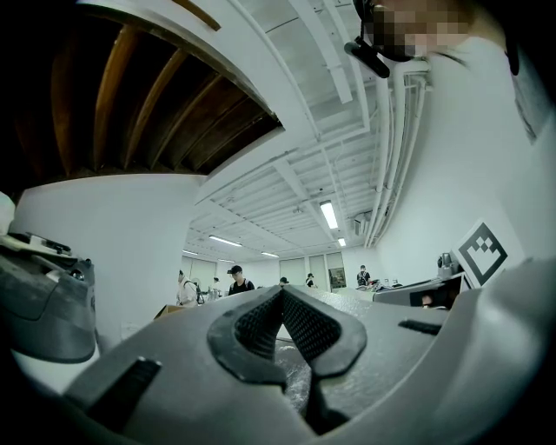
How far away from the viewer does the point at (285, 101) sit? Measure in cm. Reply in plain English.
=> Seen from the camera, the point at (285, 101) lies at a depth of 82.1 centimetres.
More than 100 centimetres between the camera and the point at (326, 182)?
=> Yes.
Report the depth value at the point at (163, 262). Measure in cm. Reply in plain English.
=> In camera coordinates, the point at (163, 262) has a depth of 116.3 centimetres.
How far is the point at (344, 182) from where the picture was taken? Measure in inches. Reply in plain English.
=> The z-distance from the camera to the point at (344, 182) is 80.3 inches.
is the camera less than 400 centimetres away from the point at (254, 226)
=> Yes.
